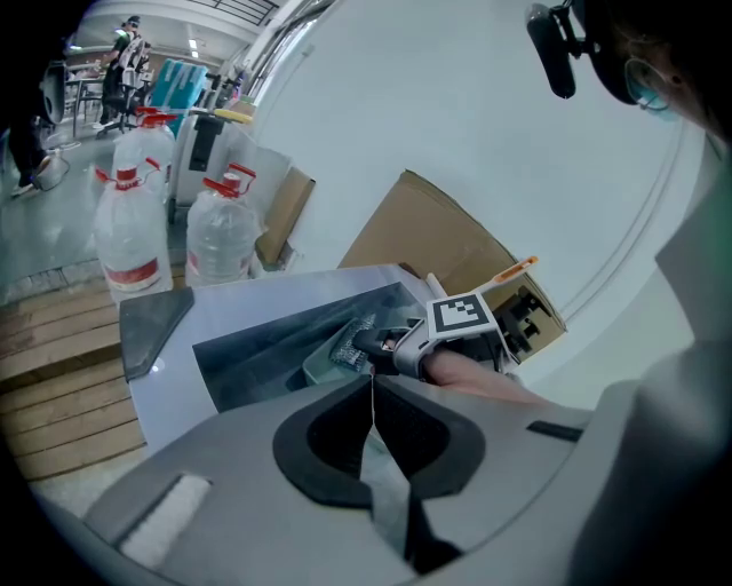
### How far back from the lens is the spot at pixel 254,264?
The distance between the lens and the spot at pixel 254,264 is 87.0 cm.

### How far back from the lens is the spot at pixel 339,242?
The distance between the lens and the spot at pixel 339,242 is 64.3 cm.

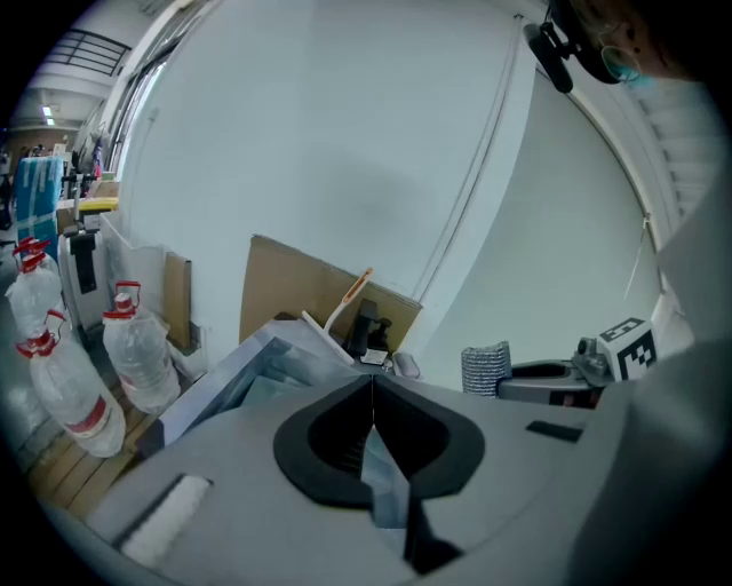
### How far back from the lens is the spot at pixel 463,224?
The distance between the lens and the spot at pixel 463,224 is 46.2 cm.

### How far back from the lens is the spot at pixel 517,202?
The distance between the lens and the spot at pixel 517,202 is 45.9 cm.

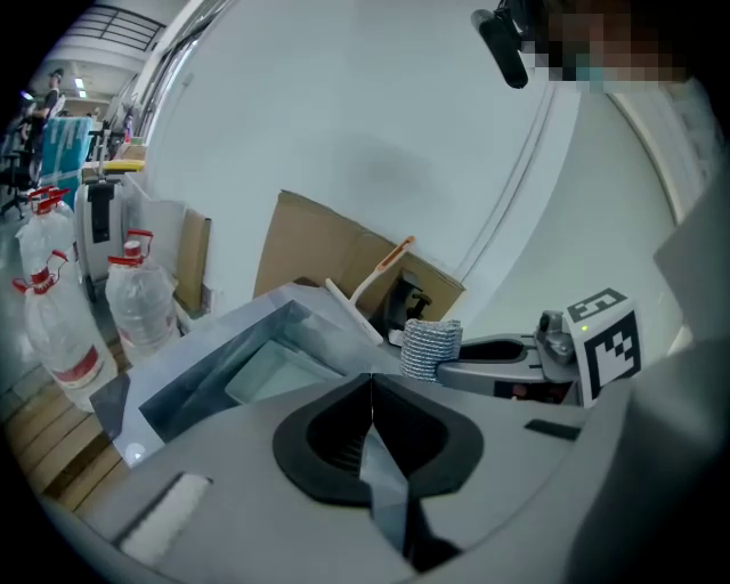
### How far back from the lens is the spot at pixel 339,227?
The distance between the lens and the spot at pixel 339,227 is 46.0 cm.

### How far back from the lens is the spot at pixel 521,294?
The distance between the lens and the spot at pixel 521,294 is 44.5 cm.

